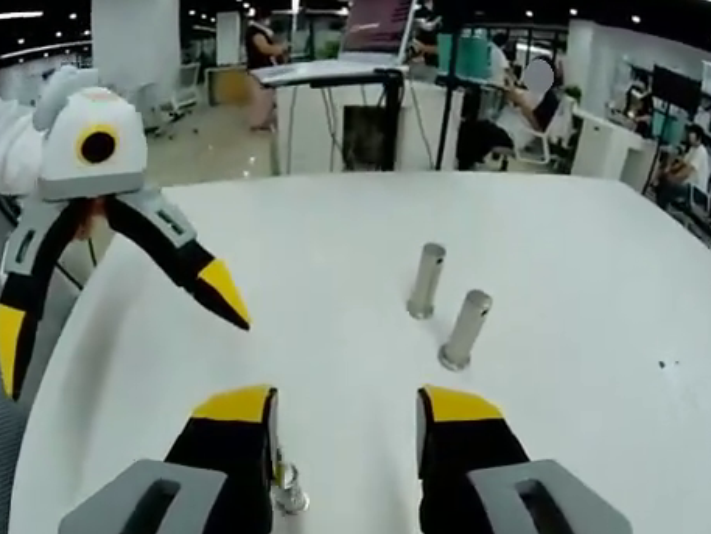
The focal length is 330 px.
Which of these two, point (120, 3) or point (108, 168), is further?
point (120, 3)

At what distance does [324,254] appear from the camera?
0.352 metres

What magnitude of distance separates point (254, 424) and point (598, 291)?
1.320 feet

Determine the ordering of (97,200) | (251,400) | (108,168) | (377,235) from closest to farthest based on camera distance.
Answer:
1. (251,400)
2. (108,168)
3. (97,200)
4. (377,235)

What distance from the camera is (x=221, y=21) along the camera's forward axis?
151.94 inches

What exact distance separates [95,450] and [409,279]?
1.033 feet

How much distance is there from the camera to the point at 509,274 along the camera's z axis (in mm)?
340

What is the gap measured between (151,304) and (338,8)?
548.4 centimetres

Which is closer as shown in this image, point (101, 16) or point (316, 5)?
point (101, 16)

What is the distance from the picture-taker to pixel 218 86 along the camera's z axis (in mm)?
4093

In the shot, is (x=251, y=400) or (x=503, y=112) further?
(x=503, y=112)

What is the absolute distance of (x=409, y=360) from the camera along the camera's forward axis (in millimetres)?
247

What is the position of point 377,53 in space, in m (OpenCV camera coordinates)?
(0.050, -0.418, 0.549)

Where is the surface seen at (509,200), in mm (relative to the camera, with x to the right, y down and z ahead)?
(262, -108, 505)

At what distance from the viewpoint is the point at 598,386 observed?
0.713 feet

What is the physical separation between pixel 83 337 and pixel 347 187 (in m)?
0.411

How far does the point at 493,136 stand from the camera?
80.01 inches

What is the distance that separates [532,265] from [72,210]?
45.0cm

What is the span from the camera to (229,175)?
2.407m

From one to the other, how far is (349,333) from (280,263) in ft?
0.377

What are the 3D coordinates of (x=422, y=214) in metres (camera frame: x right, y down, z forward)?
(0.092, -0.071, 0.440)

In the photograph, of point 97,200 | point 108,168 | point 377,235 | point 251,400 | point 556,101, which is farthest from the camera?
point 556,101

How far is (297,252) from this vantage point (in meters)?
0.351
